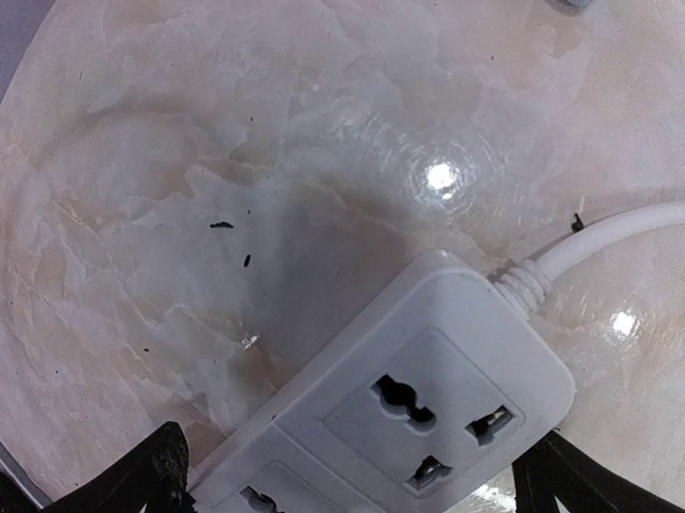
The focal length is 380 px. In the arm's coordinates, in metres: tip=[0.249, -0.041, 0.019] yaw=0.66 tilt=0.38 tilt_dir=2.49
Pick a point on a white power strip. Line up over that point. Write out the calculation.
White power strip: pixel (439, 387)
Spot straight below the gripper: (348, 443)
Offset right in the picture ~ 0.021 m
Offset up in the picture ~ 0.024 m
Picture right, in the arm's axes = (cos(yaw), sin(yaw)) = (cos(0.66), sin(0.66)) = (0.790, 0.613)
Picture up, in the arm's axes = (-sin(yaw), cos(yaw)) = (-0.613, 0.790)
Move = offset right * picture right + offset up * picture up = 0.021 * (0.790, 0.613) + 0.024 * (-0.613, 0.790) = (0.002, 0.032) m
New position = tip + move = (0.249, -0.041) + (0.002, 0.032) = (0.251, -0.009) m
Distance to move = sqrt(0.002**2 + 0.032**2) = 0.032 m
Already lined up (within 0.02 m)? 0.032 >= 0.02, so no
